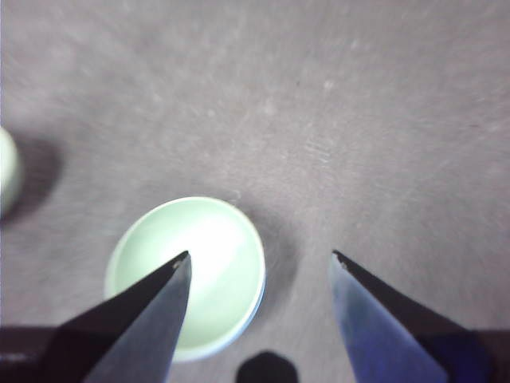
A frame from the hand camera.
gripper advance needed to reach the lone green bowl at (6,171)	24.1 cm
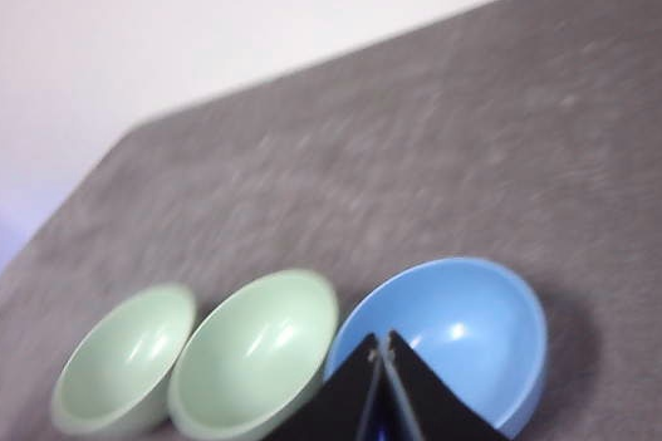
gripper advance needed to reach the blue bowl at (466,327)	21.5 cm
